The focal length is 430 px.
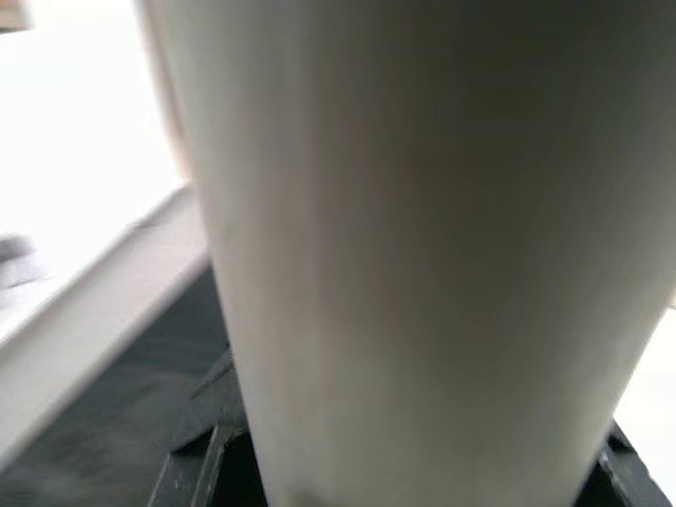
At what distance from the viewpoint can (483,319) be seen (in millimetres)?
44

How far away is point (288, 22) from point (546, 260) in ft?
0.11

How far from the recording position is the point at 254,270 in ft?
0.16

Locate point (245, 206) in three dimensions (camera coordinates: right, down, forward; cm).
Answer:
(-1.0, -0.5, 4.6)

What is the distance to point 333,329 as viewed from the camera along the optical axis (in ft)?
0.16

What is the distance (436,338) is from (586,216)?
1.9 centimetres

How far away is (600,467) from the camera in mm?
60

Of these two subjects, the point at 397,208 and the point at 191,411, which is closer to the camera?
the point at 397,208

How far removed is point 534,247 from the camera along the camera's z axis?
0.04m

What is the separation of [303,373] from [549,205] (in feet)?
0.11

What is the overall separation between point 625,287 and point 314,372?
0.04m

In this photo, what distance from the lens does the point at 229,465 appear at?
6.1 cm

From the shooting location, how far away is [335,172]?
1.59 inches

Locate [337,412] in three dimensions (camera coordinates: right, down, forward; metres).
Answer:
(0.000, 0.021, 0.055)

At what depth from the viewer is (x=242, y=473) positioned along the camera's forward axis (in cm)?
6.1

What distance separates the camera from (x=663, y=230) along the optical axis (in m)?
0.04

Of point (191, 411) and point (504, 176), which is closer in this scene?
point (504, 176)

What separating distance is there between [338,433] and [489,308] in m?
0.03

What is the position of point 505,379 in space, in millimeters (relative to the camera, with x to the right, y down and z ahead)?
(19, 15, 49)
